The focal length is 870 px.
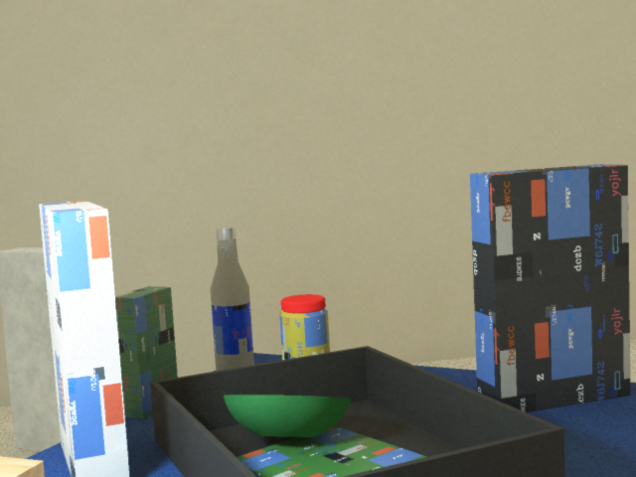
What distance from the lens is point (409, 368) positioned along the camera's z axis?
107.1 cm

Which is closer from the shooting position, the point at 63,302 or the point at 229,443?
the point at 63,302

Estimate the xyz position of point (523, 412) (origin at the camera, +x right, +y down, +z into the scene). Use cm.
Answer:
(20.6, 17.5, 87.7)

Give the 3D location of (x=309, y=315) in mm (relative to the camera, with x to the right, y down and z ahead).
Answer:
(-11, 102, 1159)

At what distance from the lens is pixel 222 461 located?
2.673 feet

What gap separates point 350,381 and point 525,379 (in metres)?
0.230

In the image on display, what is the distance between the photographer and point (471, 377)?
1276 mm

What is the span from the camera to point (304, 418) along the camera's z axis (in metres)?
0.949

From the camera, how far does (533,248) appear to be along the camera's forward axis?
1.085 metres

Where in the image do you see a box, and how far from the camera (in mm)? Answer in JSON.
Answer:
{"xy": [144, 346], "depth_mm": 1161}

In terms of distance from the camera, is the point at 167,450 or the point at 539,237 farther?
the point at 539,237

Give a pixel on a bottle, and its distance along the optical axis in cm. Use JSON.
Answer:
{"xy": [231, 306], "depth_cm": 131.4}

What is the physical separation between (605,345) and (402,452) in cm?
34.2

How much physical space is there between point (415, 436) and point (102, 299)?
15.78 inches

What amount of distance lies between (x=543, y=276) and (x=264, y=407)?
39.5 centimetres

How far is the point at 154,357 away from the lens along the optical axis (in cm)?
118.1

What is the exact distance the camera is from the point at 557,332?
3.633 ft

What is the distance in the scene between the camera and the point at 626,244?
1126 millimetres

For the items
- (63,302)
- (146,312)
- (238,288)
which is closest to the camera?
(63,302)
